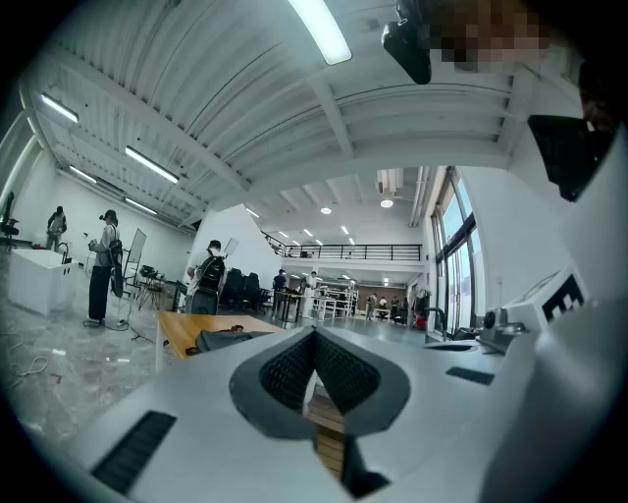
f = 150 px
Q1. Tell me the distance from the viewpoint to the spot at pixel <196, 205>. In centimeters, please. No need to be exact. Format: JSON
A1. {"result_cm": 334}

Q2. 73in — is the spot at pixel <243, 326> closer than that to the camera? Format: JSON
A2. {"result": true}

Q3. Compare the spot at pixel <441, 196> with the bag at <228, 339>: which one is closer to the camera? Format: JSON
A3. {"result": "bag at <228, 339>"}

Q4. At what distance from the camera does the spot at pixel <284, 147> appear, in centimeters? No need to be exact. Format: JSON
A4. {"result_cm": 178}

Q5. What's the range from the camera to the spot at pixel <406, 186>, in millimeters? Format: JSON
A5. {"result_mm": 4779}

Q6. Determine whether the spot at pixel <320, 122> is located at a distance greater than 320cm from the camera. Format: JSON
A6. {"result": false}

